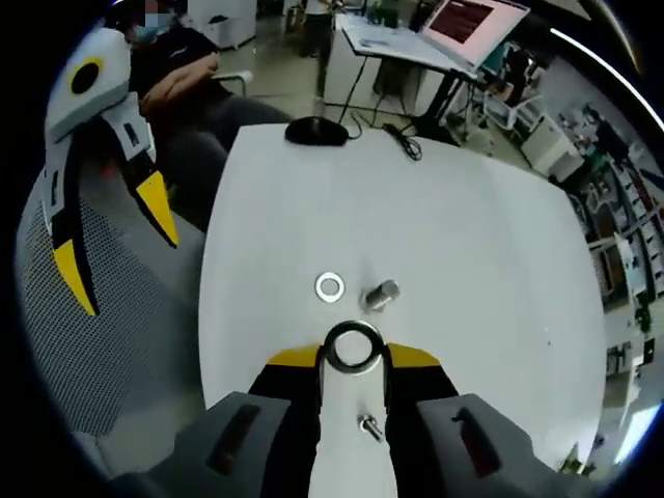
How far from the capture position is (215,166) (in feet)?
1.994

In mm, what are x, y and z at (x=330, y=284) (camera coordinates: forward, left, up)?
(261, 21, -44)

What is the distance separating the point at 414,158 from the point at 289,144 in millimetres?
234

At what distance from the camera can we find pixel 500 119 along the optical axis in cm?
153.2

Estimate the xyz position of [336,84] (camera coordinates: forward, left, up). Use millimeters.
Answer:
(1610, 102, 1497)

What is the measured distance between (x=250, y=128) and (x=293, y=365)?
428 mm

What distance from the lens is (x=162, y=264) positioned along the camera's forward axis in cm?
18.8

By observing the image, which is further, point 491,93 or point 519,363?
point 491,93

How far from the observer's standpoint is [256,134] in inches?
13.71

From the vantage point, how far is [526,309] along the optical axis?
30.2 cm

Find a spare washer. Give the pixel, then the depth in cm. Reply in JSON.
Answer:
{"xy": [330, 287], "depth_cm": 25.9}

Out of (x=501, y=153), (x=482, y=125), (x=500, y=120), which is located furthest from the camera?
(x=501, y=153)

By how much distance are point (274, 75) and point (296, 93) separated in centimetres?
65.9

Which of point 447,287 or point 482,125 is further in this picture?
point 482,125

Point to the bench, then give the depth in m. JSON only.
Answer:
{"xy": [466, 239], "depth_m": 0.333}

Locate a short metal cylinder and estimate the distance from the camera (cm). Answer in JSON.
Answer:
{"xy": [381, 295], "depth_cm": 20.4}

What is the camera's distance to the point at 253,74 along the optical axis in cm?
193.1

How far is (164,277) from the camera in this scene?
19.1 centimetres

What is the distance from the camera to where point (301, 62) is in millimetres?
2218

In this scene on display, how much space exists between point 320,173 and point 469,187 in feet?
0.991
